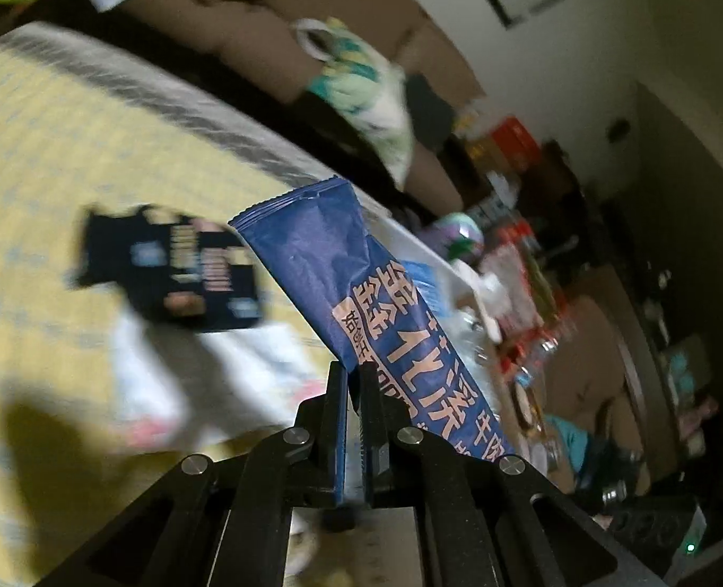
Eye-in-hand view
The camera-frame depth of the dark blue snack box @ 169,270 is 23.3 cm.
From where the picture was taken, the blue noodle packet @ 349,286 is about 12.3 cm away.
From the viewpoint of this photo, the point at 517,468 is 6.5 cm away.
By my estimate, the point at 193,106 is 35.5 cm from the camera.
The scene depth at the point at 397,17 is 106.5 cm.
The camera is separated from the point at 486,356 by 40.5 cm.
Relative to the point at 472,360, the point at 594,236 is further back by 214.1 cm.
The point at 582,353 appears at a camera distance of 144.1 cm.
